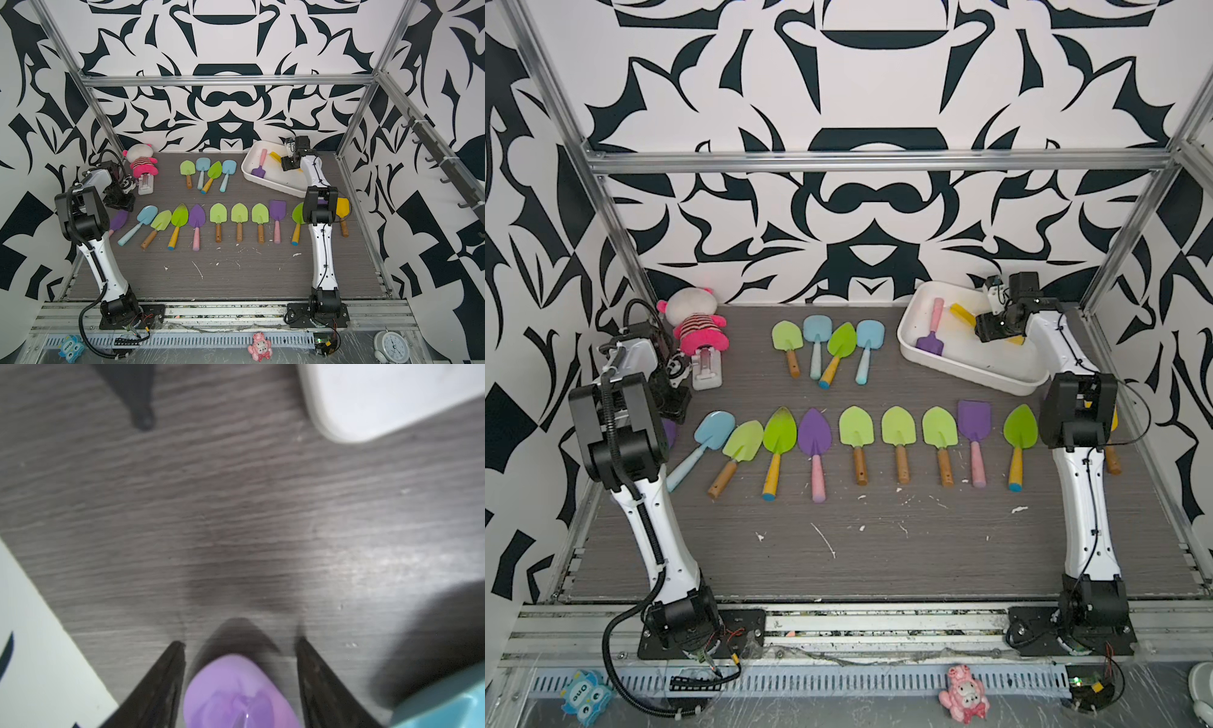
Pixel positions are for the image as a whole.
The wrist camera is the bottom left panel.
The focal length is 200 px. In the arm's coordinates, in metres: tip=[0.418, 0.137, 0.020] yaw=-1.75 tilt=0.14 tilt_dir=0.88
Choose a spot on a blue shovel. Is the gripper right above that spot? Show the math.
Blue shovel: pixel (459, 695)
Spot straight below the gripper: (236, 654)
Gap right in the picture ≈ 0.087 m
Gap up in the picture ≈ 0.002 m
Picture right, in the arm's axes = (cos(yaw), sin(yaw)) = (cos(-1.75), sin(-1.75)) = (-0.178, -0.984)
Picture up, in the arm's axes = (-sin(yaw), cos(yaw)) = (0.984, -0.178)
Move = gap right × picture right + gap up × picture up = 0.087 × (-0.178, -0.984) + 0.002 × (0.984, -0.178) = (-0.014, -0.086) m
Target = tip + move = (0.418, 0.137) + (-0.014, -0.086) = (0.404, 0.051) m
Distance to move = √((-0.014)² + (-0.086)²) = 0.087 m
Lined up (within 0.02 m)? 0.087 ≥ 0.02, so no
